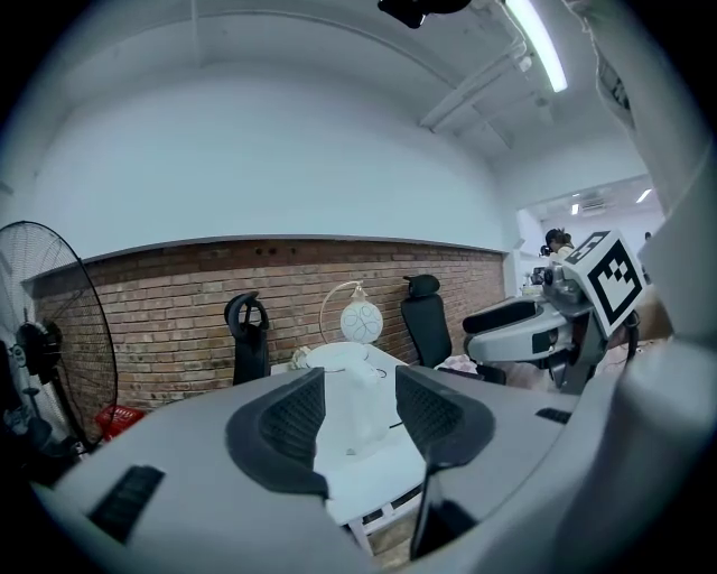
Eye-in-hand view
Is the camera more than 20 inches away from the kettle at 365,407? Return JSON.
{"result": false}

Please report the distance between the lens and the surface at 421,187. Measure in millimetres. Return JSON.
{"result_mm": 1221}

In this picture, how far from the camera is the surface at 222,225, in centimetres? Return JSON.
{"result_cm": 63.7}

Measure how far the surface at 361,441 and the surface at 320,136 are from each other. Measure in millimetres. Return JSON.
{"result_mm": 1416}

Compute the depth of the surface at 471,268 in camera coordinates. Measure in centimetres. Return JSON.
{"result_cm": 174.1}

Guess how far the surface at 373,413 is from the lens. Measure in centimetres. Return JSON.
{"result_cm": 27.0}

